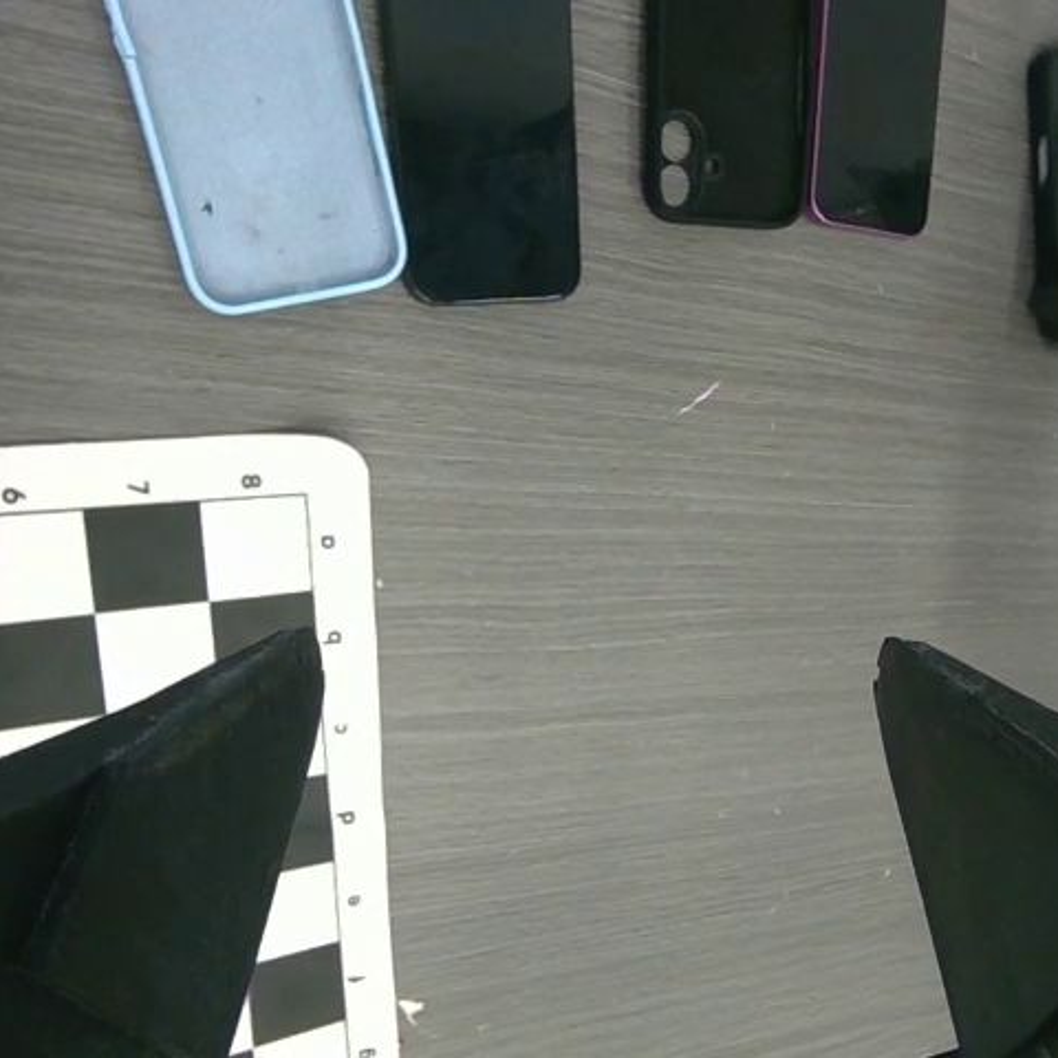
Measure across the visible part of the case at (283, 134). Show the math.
Real span ~ 7.7 cm
Opposite edges: (152, 164), (376, 114)
Apparent span = sqrt((376 - 152)**2 + (164 - 114)**2) = 230 px
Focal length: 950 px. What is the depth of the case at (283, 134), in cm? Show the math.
Depth = focal length * real span / apparent span = 950 * 7.7 / 230 = 31.8 cm
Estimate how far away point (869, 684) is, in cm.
49.9
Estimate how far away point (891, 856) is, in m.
0.529
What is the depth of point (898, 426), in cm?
47.8
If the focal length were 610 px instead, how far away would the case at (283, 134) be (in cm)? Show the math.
Depth = focal length * real span / apparent span = 610 * 7.7 / 230 = 20.4 cm
